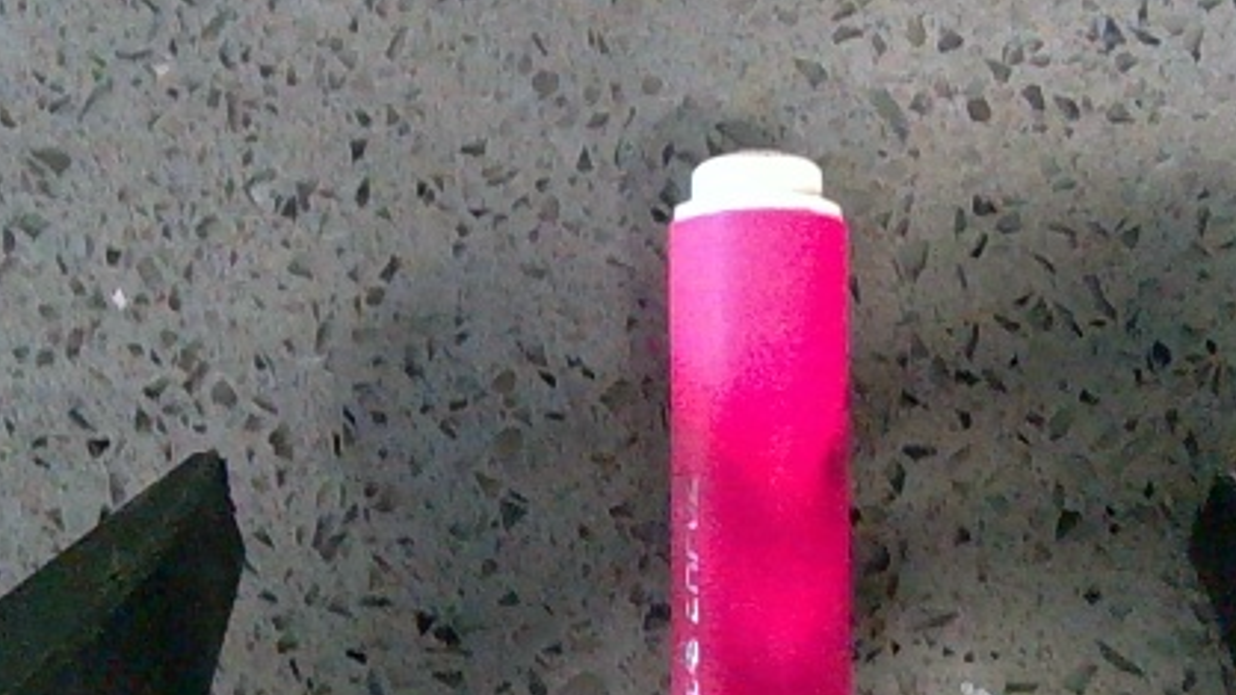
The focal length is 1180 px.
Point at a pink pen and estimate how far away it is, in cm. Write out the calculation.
Location: (758, 243)
Edges: (673, 540), (848, 539)
Apparent size = √((848 - 673)² + (540 - 539)²) = 175 px
True size ≈ 1.4 cm
Depth = focal length · true size / apparent size = 1180 · 1.4 / 175 = 9.4 cm
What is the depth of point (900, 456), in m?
0.106
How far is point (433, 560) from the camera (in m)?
0.111
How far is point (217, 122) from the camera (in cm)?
11.9
